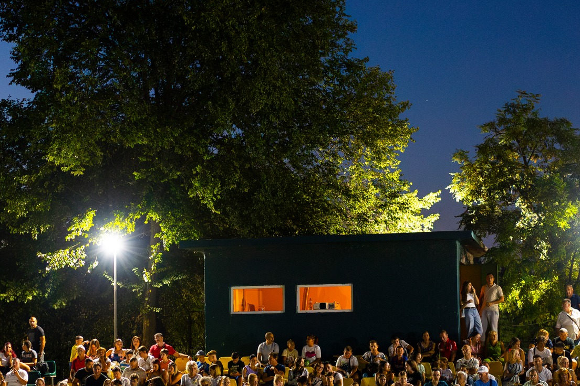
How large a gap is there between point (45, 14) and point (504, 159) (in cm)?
2230

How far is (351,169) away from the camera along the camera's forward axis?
3254 cm

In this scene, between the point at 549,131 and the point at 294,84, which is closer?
the point at 294,84

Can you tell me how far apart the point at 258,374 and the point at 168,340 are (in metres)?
19.0

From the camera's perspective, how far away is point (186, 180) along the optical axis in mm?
27497

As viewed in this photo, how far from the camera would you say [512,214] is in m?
39.9

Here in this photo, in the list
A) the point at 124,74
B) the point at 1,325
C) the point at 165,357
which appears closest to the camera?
the point at 165,357

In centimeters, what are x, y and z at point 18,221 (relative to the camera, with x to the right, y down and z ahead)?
(-929, 97, 3081)

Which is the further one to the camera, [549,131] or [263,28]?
[549,131]

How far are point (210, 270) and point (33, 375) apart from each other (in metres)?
5.89

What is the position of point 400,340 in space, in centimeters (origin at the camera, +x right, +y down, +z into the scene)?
(258, 345, 2053)

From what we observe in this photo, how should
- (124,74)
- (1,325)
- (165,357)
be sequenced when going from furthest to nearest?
(1,325)
(124,74)
(165,357)

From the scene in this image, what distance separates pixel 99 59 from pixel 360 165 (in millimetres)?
10701

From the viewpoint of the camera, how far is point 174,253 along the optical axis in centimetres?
3204

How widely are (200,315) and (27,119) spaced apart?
13.0m

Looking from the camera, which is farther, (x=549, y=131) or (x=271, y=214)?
(x=549, y=131)

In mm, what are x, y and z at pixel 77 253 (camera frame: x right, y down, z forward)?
(-6785, 1931, 28625)

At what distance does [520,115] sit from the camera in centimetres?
3991

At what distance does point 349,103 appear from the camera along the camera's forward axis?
3140 cm

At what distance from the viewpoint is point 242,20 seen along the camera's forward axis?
26303 millimetres

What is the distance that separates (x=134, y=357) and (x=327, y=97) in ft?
44.6

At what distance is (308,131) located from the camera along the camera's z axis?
95.1 ft

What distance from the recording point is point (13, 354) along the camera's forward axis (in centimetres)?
2194
